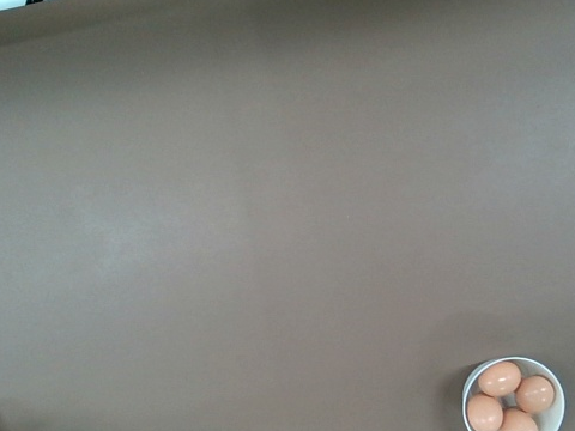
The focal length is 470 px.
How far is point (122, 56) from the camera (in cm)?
56.8
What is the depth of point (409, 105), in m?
0.563
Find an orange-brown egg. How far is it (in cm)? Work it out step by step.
Pixel: (498, 381)
Edge pixels: (482, 389), (519, 370)
Span in pixels = √((519 - 482)² + (389 - 370)²) = 42 px
Actual span ≈ 5.1 cm
Distance from the camera = focal length × actual span / span in pixels = 470 × 5.1 / 42 = 57.1 cm
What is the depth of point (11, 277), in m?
0.591
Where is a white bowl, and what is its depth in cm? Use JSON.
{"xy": [549, 419], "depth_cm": 55.0}
